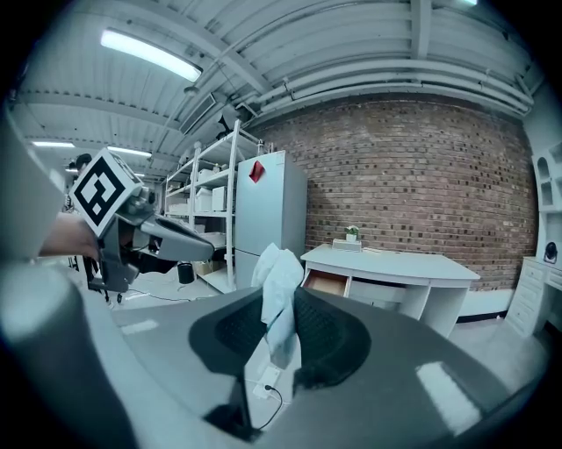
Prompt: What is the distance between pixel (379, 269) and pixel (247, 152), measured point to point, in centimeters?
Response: 178.4 cm

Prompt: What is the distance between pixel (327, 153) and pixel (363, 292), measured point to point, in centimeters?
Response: 147.6 cm

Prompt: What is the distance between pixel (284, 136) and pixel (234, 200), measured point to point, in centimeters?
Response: 113.7 cm

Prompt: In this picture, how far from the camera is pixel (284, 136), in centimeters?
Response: 160.1 cm

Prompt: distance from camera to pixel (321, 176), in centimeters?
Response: 137.5 cm

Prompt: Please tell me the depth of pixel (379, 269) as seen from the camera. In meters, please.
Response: 0.653 m

